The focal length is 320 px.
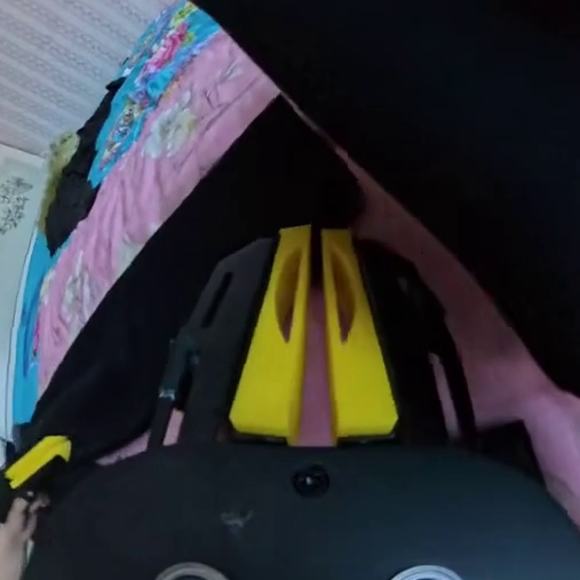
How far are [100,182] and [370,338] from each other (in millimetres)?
960

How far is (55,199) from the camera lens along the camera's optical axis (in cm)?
114.2

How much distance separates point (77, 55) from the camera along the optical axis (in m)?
1.333

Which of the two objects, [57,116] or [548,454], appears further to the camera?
[57,116]

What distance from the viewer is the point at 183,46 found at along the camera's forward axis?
0.673 m

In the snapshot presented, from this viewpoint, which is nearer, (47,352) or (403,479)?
(403,479)

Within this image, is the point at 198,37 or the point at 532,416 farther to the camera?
the point at 198,37

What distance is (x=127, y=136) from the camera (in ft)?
2.429

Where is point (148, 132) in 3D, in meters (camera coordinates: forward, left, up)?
(0.564, 0.296, 0.309)

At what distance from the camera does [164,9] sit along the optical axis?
47.55 inches

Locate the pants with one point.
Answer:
(540, 10)

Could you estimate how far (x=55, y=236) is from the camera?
3.475ft

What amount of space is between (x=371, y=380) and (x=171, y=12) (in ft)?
5.530

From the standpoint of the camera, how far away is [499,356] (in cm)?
14.1

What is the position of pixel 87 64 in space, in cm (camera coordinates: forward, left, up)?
(140.7, 128.2, 129.3)

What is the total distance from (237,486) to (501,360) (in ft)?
0.477

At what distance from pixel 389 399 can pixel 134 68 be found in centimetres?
154.0

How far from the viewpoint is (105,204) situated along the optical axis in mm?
641
